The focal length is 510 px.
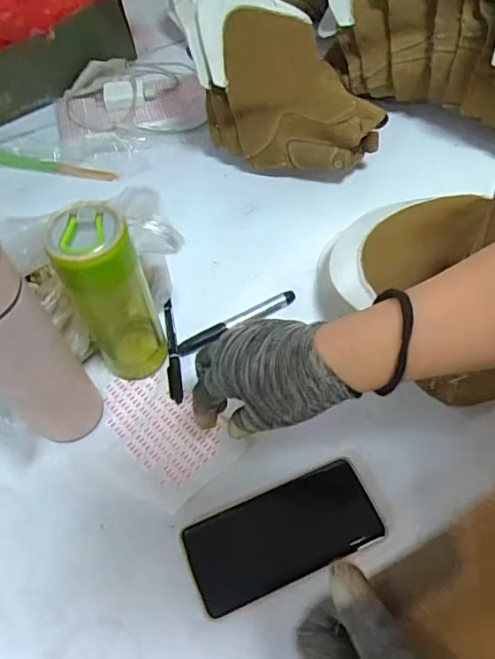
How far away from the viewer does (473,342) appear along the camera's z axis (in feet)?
0.984

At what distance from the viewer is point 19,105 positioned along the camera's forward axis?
0.772 m

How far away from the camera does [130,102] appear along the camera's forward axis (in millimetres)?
771

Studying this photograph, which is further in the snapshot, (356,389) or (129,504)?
(129,504)

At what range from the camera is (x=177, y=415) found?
500mm

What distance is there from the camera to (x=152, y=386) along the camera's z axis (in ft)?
1.707

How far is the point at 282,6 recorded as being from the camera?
0.672 meters

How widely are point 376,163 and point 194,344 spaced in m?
0.360

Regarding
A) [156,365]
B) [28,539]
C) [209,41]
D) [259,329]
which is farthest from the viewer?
[209,41]

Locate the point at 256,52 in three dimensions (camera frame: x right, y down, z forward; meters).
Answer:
(0.011, -0.343, 0.636)

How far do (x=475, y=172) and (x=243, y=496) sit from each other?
524 mm

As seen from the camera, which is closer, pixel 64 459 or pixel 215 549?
pixel 215 549

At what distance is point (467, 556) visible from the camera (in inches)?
9.95

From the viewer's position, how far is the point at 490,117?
0.653m

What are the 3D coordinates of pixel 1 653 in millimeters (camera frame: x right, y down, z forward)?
(-192, 253, 400)

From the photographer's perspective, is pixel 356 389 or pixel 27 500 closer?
pixel 356 389

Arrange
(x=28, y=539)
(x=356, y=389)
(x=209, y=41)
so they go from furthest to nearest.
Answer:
(x=209, y=41), (x=28, y=539), (x=356, y=389)

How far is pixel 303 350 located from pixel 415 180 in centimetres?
45.3

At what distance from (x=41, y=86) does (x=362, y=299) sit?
0.599 m

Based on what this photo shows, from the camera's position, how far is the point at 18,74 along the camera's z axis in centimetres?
73.1

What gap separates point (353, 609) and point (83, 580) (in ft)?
0.852

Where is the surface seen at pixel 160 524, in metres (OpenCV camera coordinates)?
(-0.076, 0.169, 0.446)

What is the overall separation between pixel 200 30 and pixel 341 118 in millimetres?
194
